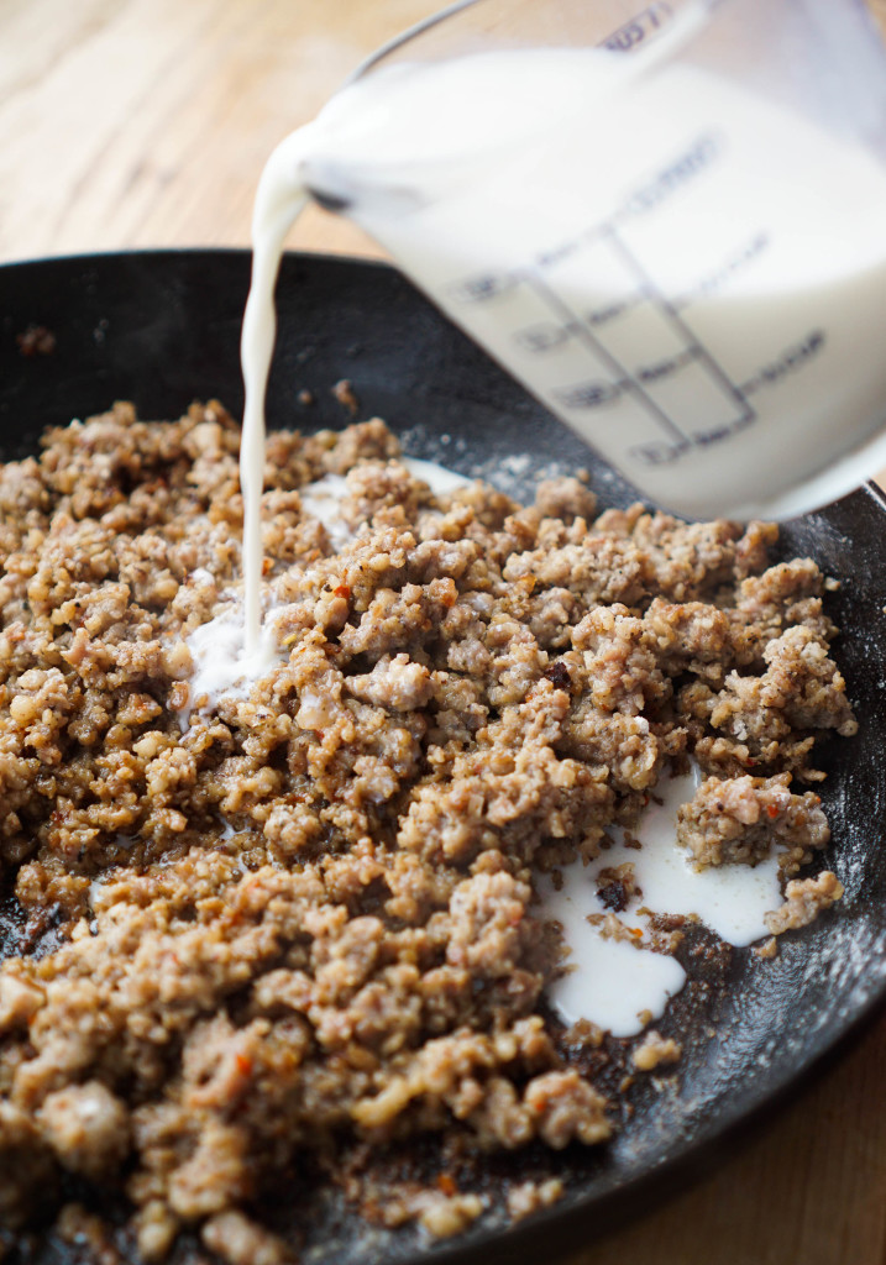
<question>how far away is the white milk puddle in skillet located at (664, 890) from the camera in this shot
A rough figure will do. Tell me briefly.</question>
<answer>Looks like 42 centimeters.</answer>
